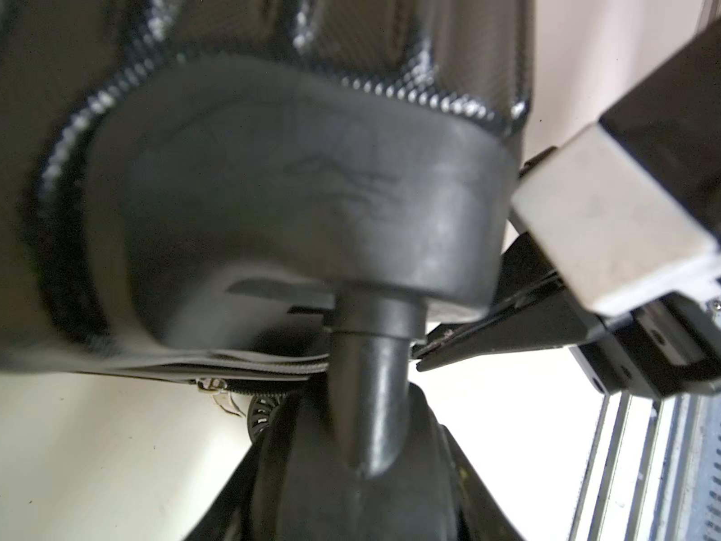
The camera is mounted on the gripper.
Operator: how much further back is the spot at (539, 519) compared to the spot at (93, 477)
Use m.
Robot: 0.032
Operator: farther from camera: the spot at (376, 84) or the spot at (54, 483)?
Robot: spot at (54, 483)
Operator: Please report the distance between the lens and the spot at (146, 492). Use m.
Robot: 0.216
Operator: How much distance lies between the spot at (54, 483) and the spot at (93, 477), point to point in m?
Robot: 0.026
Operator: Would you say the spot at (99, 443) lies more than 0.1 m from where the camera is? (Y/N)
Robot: Y.
